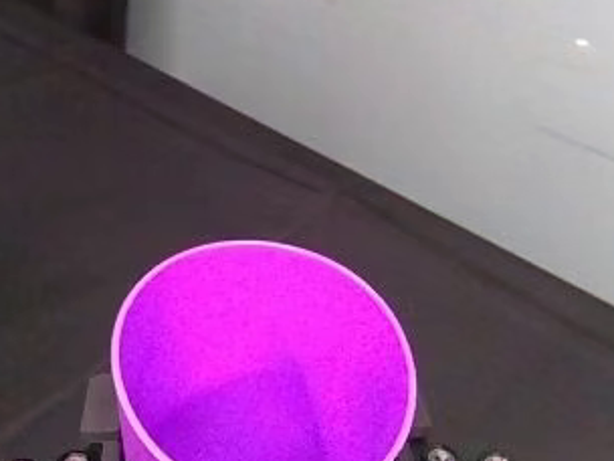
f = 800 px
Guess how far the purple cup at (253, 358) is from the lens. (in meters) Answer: 0.189 metres
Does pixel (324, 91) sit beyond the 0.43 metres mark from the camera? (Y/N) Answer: Y
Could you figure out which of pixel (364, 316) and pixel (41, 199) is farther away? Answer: Pixel (41, 199)
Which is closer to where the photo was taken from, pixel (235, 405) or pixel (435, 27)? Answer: Pixel (235, 405)
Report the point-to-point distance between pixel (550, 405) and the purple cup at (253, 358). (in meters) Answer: 0.277 metres
